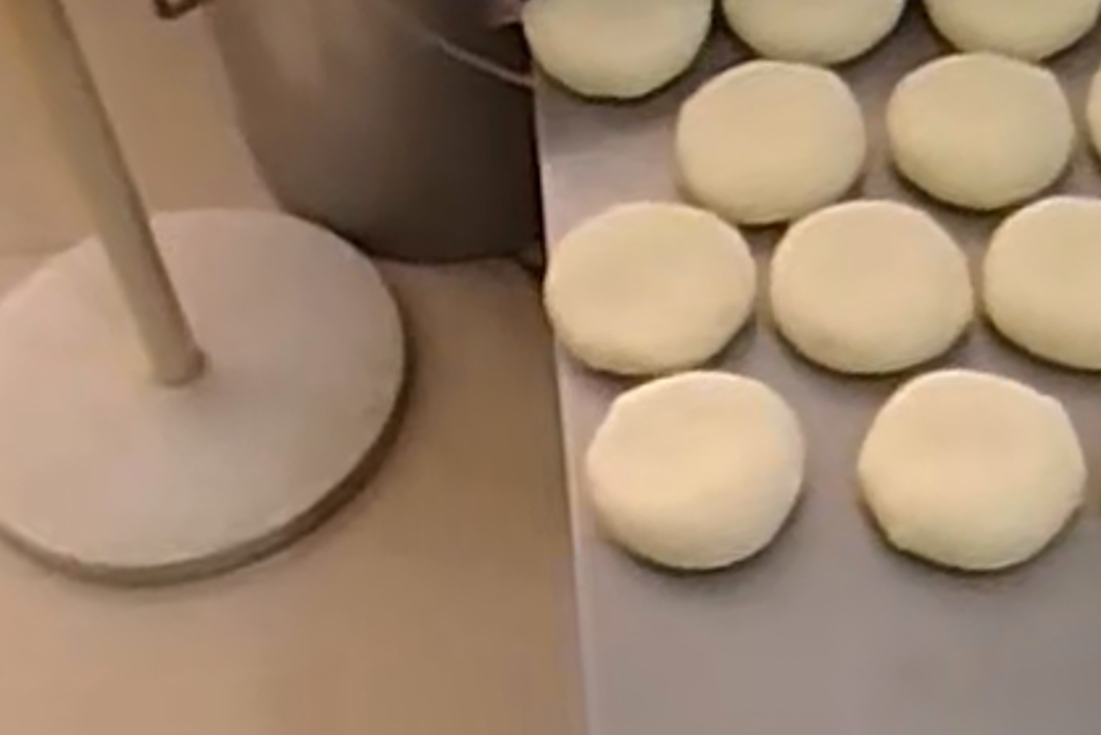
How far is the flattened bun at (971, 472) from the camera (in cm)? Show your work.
Edges: (856, 471), (1086, 471)
True span ≈ 7.4 cm
Apparent span = 1086 − 856 = 230 px
Focal length ≈ 1970 px
Depth = focal length × true span ÷ apparent span = 1970 × 7.4 ÷ 230 = 63.4 cm
